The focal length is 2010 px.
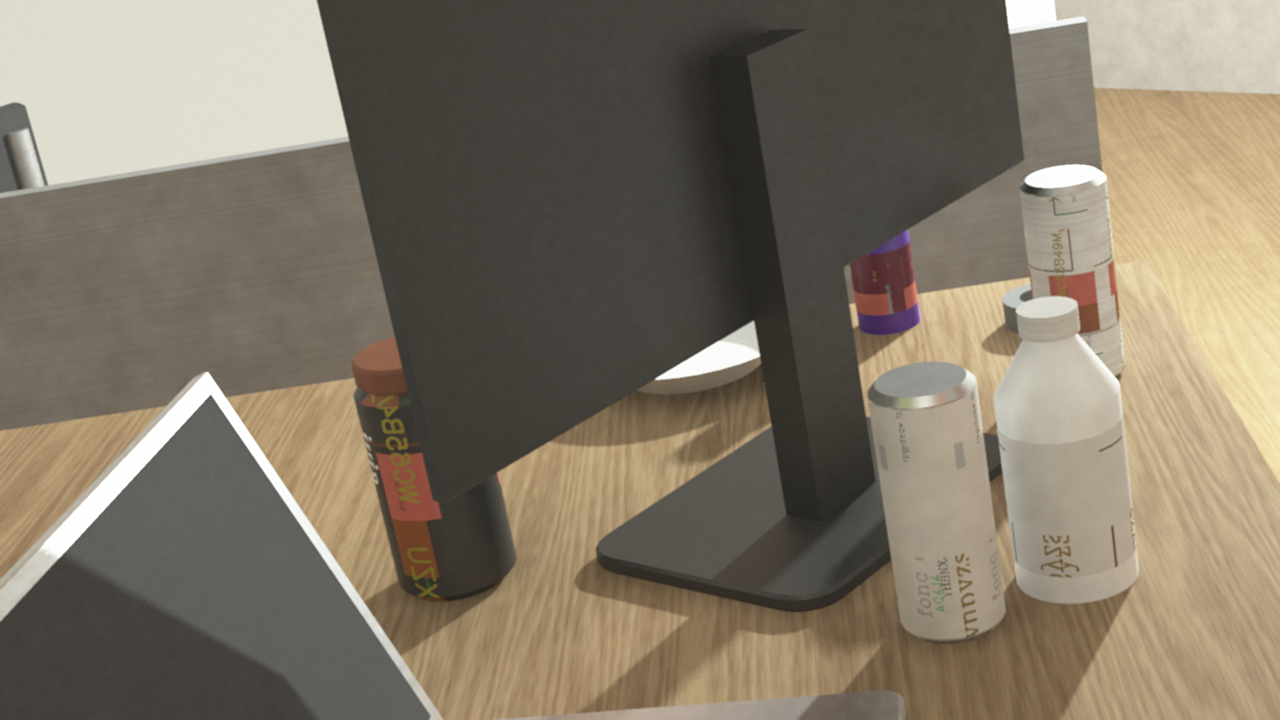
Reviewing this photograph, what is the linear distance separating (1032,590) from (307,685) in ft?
1.23

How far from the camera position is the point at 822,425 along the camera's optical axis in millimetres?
1128

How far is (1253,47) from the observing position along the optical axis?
15.053 feet

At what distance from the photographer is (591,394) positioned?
1020 mm

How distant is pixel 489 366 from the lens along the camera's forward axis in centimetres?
96.3

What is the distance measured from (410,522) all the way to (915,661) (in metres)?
0.30

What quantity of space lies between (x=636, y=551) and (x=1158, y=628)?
0.995 ft

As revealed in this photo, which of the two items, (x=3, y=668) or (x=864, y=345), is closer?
(x=3, y=668)

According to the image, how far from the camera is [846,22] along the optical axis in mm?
1153

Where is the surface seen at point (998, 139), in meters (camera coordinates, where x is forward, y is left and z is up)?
(1.288, -0.230, 0.141)

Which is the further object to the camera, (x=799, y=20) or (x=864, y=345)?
(x=864, y=345)

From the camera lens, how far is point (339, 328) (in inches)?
71.86

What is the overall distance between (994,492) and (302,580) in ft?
1.39

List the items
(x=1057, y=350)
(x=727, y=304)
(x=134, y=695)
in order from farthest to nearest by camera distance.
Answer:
(x=727, y=304) → (x=1057, y=350) → (x=134, y=695)

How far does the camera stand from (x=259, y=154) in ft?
5.83

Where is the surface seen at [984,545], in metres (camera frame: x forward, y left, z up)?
(0.986, -0.169, -0.091)

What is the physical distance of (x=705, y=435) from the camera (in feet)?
4.31

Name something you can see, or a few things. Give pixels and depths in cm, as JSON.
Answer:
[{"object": "can", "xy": [1075, 252], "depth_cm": 124.0}, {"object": "monitor", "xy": [664, 236], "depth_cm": 105.1}]
